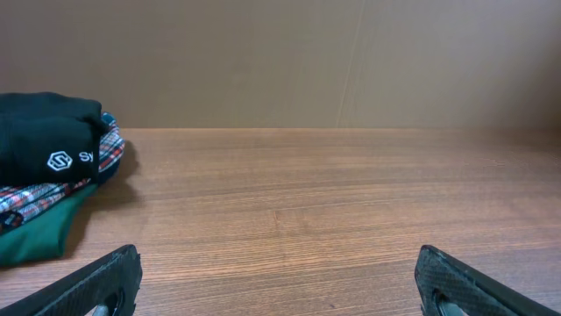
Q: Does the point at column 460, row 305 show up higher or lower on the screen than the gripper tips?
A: lower
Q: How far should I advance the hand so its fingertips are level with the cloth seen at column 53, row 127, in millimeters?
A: 249 mm
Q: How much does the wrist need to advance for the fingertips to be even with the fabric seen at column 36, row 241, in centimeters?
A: 14.4 cm
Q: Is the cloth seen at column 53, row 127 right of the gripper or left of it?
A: left
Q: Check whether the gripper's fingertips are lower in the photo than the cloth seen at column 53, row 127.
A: yes
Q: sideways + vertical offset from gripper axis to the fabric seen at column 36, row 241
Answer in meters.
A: 0.243 m left, then 0.125 m down
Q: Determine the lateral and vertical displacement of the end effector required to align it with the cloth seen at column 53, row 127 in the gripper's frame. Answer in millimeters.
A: 274 mm left, then 44 mm down
